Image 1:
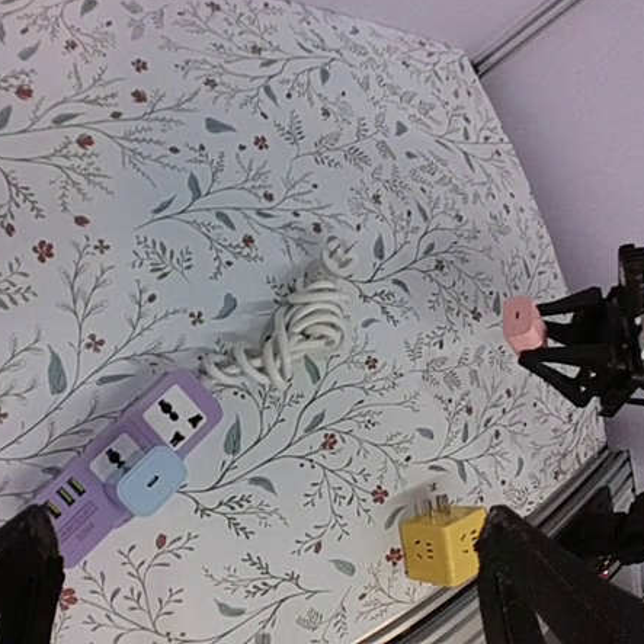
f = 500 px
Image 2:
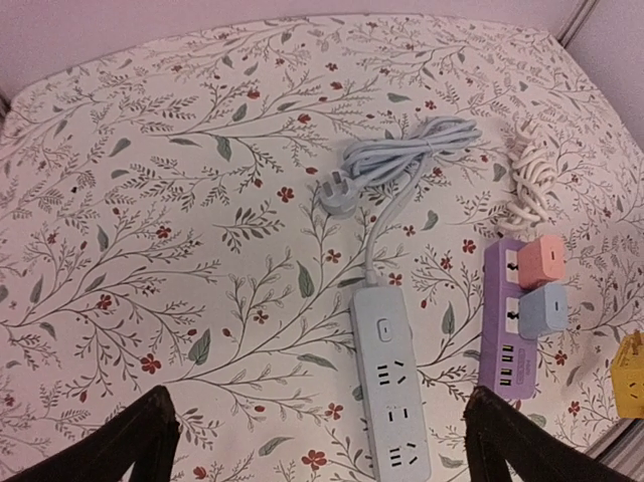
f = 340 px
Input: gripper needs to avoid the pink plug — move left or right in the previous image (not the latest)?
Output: left
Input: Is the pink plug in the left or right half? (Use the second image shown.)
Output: right
